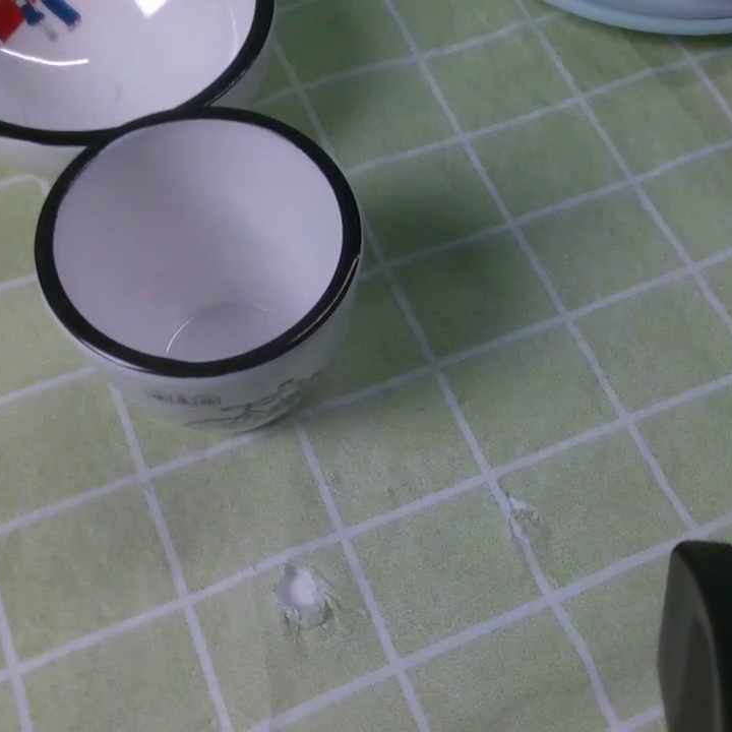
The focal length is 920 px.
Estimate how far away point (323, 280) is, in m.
0.230
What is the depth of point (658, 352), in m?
0.296
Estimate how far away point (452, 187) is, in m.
0.320
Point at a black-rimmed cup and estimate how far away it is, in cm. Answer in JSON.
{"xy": [200, 227], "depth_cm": 25.7}
